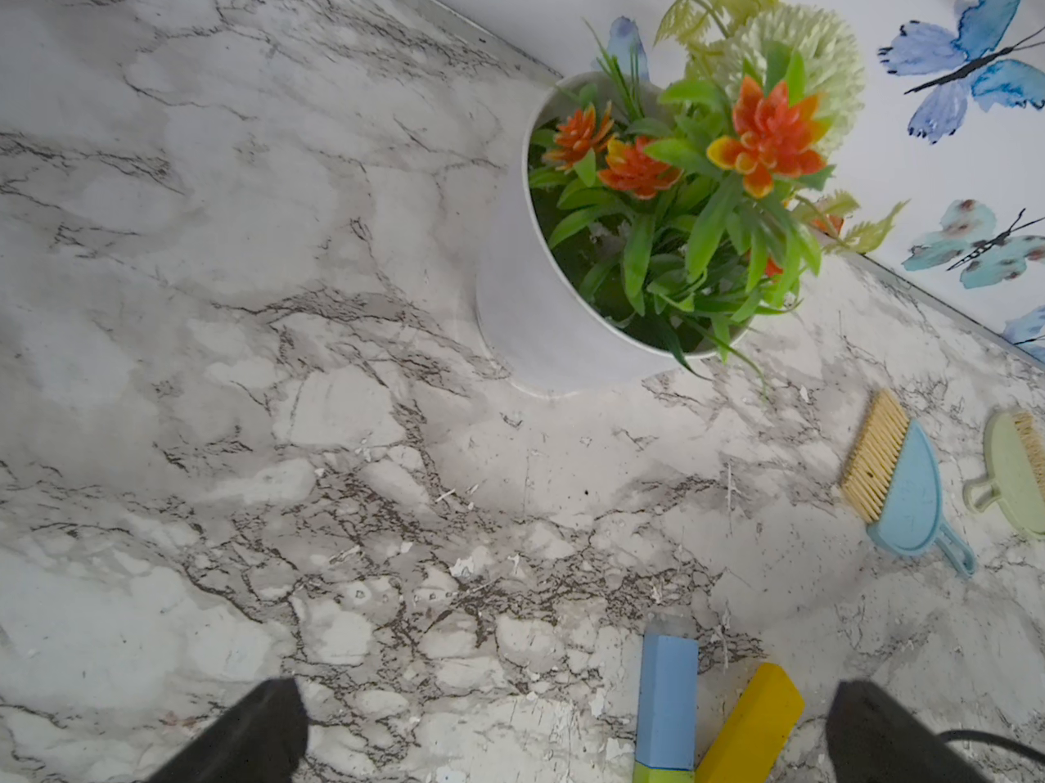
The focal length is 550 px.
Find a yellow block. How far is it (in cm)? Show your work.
Location: (737, 764)
Endpoints: (718, 737), (772, 766)
Size in pixels = sqrt((772 - 718)**2 + (766 - 737)**2) = 61 px
Physical size ~ 3.7 cm
Distance from the camera = focal length * physical size / size in pixels = 550 * 3.7 / 61 = 33.4 cm
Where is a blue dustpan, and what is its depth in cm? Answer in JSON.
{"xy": [912, 526], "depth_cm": 45.1}
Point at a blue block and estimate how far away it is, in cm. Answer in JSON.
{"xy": [666, 703], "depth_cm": 29.9}
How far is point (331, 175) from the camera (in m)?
0.30
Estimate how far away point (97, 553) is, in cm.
21.8
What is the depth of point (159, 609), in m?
0.22
